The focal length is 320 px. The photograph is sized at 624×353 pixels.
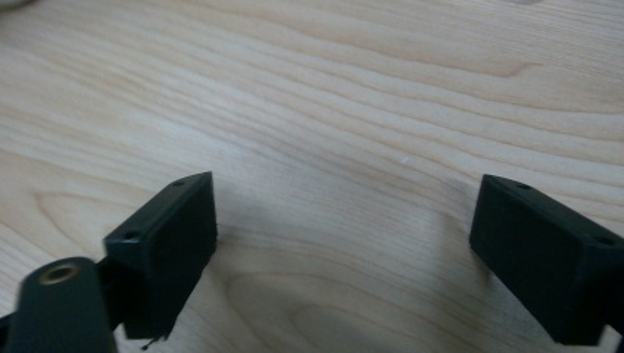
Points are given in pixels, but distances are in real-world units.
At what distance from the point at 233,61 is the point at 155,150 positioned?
0.172ft

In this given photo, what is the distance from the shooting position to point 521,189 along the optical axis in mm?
78

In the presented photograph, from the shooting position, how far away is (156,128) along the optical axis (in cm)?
12.4

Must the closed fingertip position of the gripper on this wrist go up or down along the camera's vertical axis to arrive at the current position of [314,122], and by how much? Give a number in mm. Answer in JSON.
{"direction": "up", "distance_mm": 27}

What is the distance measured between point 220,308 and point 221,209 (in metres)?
0.03

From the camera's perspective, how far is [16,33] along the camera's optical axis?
0.502ft

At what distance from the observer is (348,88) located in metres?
0.13

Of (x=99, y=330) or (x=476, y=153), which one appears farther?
(x=476, y=153)

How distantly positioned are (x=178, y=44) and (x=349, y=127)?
0.09 metres

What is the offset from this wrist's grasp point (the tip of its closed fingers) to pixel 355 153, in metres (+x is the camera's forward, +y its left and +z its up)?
(0.005, -0.007, 0.015)

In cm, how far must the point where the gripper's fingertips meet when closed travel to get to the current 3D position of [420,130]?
4.1

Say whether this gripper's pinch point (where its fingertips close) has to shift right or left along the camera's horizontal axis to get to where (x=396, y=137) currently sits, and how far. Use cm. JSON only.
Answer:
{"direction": "right", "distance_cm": 2.3}

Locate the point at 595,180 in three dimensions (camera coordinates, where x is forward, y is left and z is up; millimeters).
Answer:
(110, -99, -1)

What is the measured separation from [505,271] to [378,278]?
0.111ft

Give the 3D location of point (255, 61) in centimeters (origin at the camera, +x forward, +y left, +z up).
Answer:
(14.0, 2.5, 5.1)

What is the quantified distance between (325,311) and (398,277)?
0.078 ft

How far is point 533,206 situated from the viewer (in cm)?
6.9

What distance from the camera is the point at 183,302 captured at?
2.85 inches

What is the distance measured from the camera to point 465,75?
0.13 m

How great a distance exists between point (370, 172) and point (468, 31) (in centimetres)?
9.1

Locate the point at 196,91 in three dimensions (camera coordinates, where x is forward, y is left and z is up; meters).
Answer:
(0.133, 0.048, 0.035)

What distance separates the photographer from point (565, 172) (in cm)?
11.2

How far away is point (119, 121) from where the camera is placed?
0.414ft

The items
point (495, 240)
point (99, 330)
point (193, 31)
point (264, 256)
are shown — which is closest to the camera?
point (99, 330)

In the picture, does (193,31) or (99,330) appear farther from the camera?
(193,31)

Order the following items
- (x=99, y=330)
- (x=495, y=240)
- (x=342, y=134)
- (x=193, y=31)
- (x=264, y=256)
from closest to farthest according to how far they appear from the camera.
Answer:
(x=99, y=330), (x=495, y=240), (x=264, y=256), (x=342, y=134), (x=193, y=31)

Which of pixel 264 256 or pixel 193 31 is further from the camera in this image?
pixel 193 31
